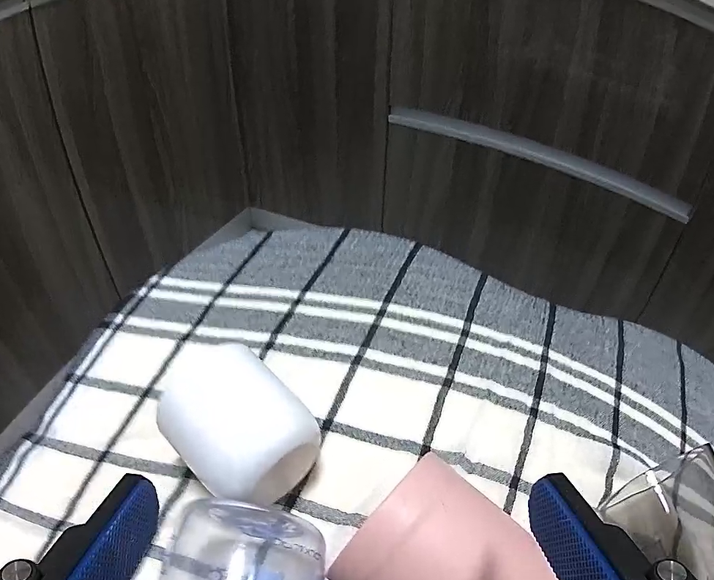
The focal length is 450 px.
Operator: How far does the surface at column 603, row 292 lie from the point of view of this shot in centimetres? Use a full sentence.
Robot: The photo places the surface at column 603, row 292 at a depth of 82.4 cm.
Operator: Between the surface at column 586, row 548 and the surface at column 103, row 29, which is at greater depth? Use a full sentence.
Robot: Of the surface at column 586, row 548 and the surface at column 103, row 29, the more remote from the camera is the surface at column 103, row 29.
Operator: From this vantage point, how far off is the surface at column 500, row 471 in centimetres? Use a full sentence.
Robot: By my estimate, the surface at column 500, row 471 is 23.7 cm from the camera.
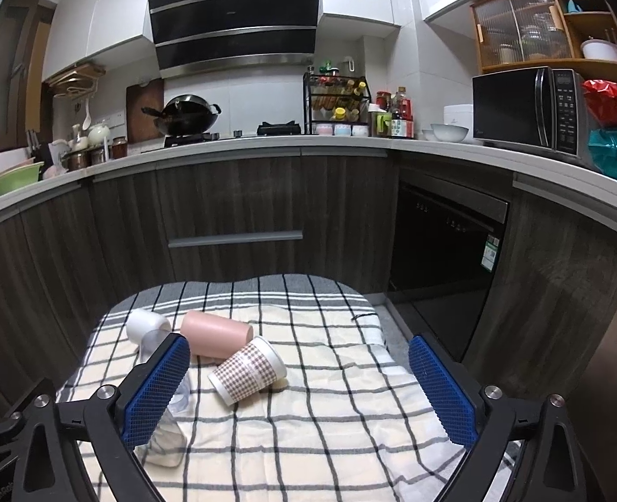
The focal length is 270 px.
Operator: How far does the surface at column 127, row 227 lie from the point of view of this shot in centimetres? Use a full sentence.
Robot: The photo places the surface at column 127, row 227 at a depth of 100.0 cm.
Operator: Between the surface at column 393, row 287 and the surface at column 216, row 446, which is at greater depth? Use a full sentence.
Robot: Of the surface at column 393, row 287 and the surface at column 216, row 446, the more remote from the camera is the surface at column 393, row 287.
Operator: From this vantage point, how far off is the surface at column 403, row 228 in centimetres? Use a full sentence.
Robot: By my estimate, the surface at column 403, row 228 is 104.7 cm from the camera.
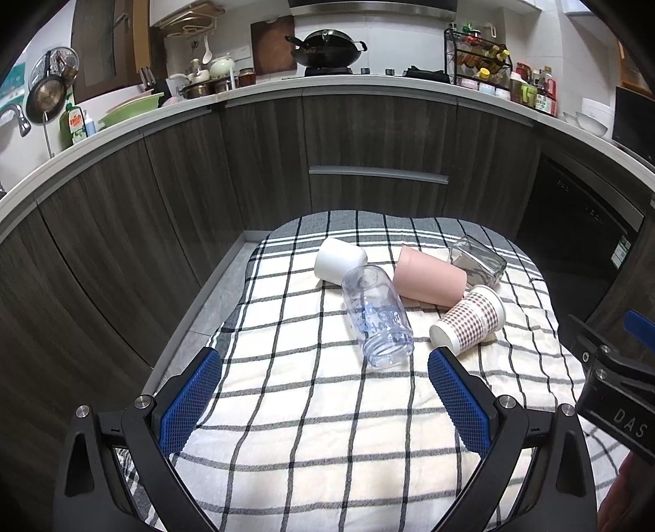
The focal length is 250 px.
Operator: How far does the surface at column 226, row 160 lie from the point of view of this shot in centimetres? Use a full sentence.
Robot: The photo places the surface at column 226, row 160 at a depth of 101.9 cm.
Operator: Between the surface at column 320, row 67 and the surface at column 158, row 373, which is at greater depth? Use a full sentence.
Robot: Of the surface at column 320, row 67 and the surface at column 158, row 373, the more remote from the camera is the surface at column 320, row 67.
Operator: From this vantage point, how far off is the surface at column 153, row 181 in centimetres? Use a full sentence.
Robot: By my estimate, the surface at column 153, row 181 is 63.0 cm from the camera.
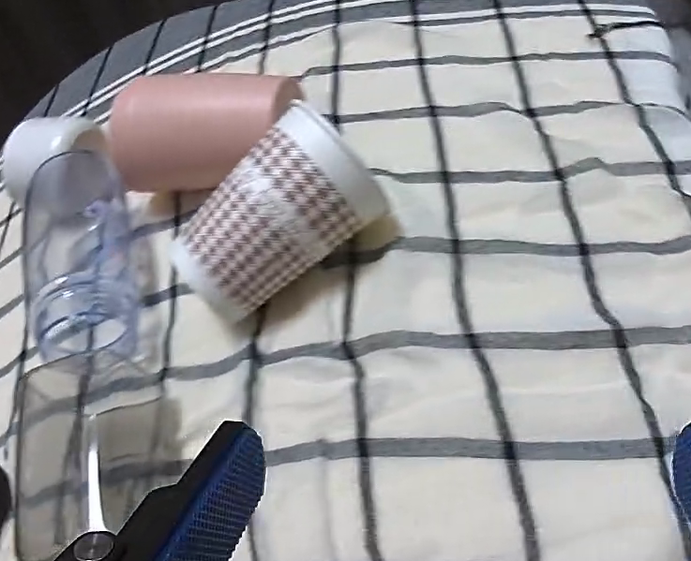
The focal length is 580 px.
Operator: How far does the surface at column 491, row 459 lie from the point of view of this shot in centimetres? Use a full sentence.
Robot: The photo places the surface at column 491, row 459 at a depth of 21.4 cm.
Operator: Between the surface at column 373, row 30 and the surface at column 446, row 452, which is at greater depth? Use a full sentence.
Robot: Of the surface at column 373, row 30 and the surface at column 446, row 452, the more remote from the camera is the surface at column 373, row 30.
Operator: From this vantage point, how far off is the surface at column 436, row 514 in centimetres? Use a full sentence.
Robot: By my estimate, the surface at column 436, row 514 is 21.0 cm from the camera.
